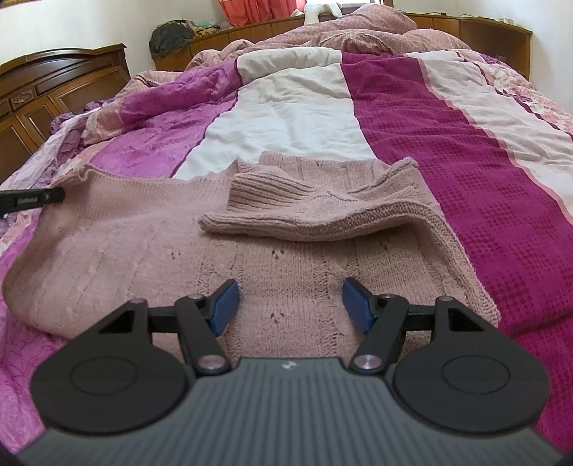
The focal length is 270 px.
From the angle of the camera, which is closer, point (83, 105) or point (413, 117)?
point (413, 117)

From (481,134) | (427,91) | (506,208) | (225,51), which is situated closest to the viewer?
(506,208)

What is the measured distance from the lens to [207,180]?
300mm

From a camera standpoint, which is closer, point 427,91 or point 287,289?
point 287,289

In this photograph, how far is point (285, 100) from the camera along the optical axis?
525mm

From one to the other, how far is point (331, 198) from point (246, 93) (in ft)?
1.795

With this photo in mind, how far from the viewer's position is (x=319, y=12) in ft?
5.506

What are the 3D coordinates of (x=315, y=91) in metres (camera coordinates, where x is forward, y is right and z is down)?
(0.529, 0.054, -0.282)

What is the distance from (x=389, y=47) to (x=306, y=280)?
0.785m

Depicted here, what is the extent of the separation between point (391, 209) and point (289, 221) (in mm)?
67

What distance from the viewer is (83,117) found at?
70.2 centimetres

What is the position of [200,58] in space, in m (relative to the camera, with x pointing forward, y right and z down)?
(1.054, -0.436, -0.782)

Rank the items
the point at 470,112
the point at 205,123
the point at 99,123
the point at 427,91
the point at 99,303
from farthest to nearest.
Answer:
the point at 99,123 > the point at 205,123 > the point at 427,91 > the point at 470,112 > the point at 99,303

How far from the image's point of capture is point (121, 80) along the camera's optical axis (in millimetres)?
1456

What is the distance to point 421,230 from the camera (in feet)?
0.437

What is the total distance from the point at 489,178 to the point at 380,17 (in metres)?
0.969

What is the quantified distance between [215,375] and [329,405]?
0.027 meters

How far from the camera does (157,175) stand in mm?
379

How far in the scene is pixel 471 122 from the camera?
321mm

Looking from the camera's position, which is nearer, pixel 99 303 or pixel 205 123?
pixel 99 303

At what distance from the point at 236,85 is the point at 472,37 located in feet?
6.651

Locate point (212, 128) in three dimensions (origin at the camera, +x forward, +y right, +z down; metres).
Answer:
(0.478, -0.151, -0.180)

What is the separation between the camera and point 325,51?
594mm
